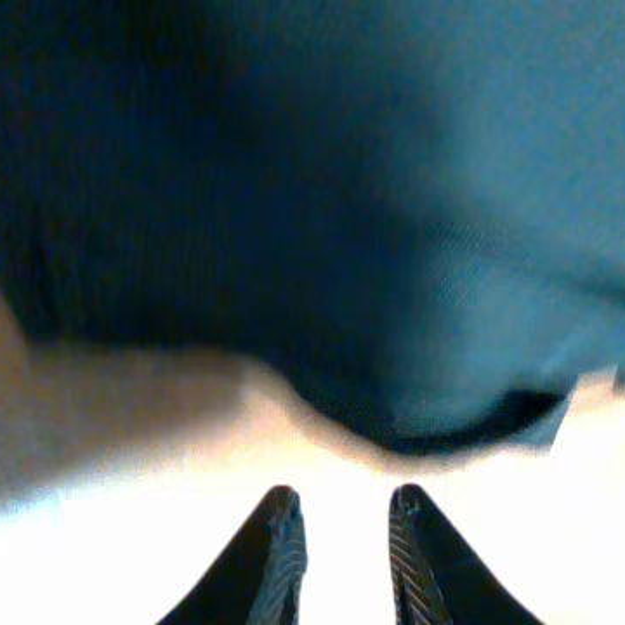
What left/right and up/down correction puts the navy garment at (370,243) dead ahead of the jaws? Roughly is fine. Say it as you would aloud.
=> five millimetres right, thirty-five millimetres up
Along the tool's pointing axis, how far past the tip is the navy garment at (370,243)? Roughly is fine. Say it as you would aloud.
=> thirty-seven millimetres
